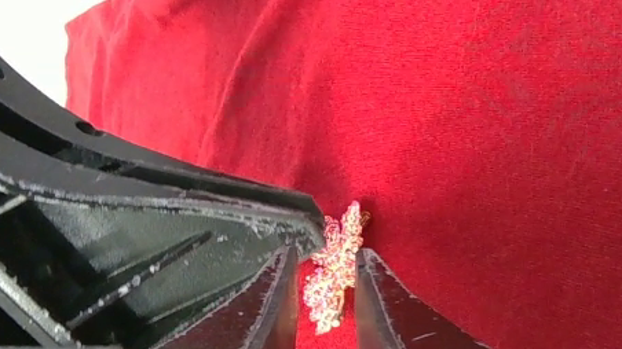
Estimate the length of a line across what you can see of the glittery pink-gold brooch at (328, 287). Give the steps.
Real span: about 4.3 cm
Edges: (317, 334), (347, 211)
Apparent span = sqrt((347 - 317)^2 + (334 - 211)^2) = 127 px
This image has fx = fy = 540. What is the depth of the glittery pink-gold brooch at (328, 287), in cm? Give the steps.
Depth = focal length * real span / apparent span = 540 * 4.3 / 127 = 18.3 cm
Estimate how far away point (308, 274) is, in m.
0.186
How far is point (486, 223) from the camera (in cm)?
13.3
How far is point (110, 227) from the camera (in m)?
0.156
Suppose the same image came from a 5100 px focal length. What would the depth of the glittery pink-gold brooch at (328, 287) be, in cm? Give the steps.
Depth = focal length * real span / apparent span = 5100 * 4.3 / 127 = 172.7 cm
